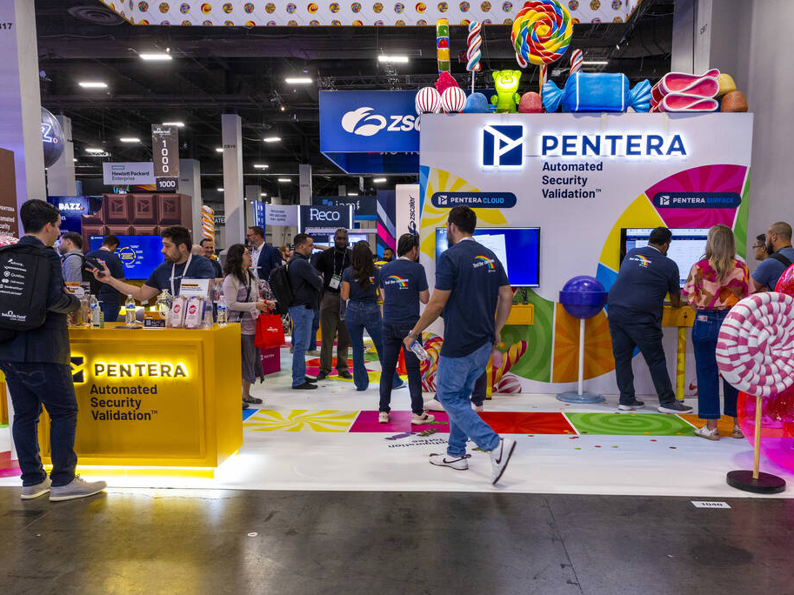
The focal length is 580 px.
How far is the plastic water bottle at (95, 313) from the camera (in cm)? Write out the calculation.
Edges: (95, 296), (97, 327)
Real size ≈ 18.7 cm
Apparent size = √((97 - 95)² + (327 - 296)²) = 31 px
Depth = focal length × real size / apparent size = 580 × 18.7 / 31 = 349.9 cm
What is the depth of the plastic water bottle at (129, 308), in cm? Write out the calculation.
Edges: (129, 295), (130, 326)
Real size ≈ 18.0 cm
Apparent size = √((130 - 129)² + (326 - 295)²) = 31 px
Depth = focal length × real size / apparent size = 580 × 18.0 / 31 = 336.8 cm
